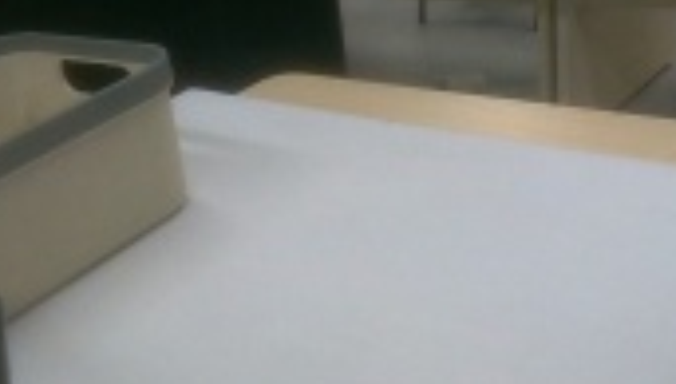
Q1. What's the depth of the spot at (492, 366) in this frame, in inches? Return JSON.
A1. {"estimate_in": 13.4}

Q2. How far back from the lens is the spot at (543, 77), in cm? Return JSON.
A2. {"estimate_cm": 193.1}

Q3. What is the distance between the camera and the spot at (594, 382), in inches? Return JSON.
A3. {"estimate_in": 12.8}

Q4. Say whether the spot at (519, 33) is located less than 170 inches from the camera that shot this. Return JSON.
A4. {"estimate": true}

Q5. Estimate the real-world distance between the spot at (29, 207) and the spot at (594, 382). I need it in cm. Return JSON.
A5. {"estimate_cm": 27.2}

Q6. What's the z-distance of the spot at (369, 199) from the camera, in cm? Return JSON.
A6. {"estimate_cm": 48.1}

